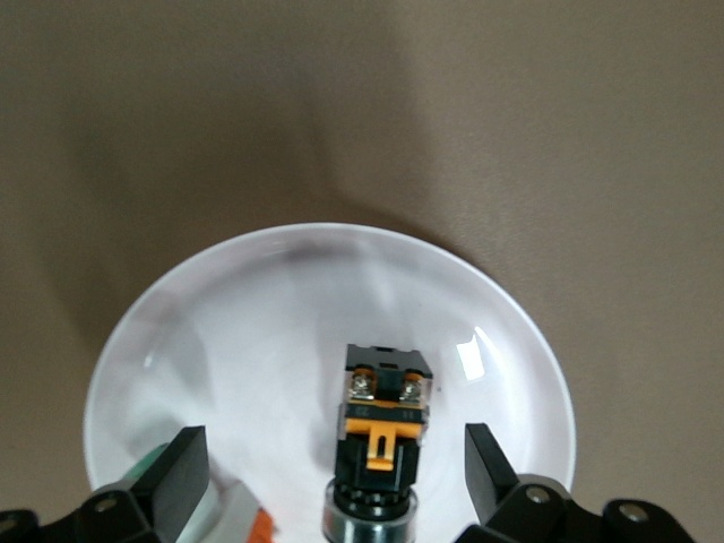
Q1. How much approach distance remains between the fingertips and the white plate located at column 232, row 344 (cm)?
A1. ~1 cm

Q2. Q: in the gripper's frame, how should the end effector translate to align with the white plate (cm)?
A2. 4 cm left, then 3 cm up

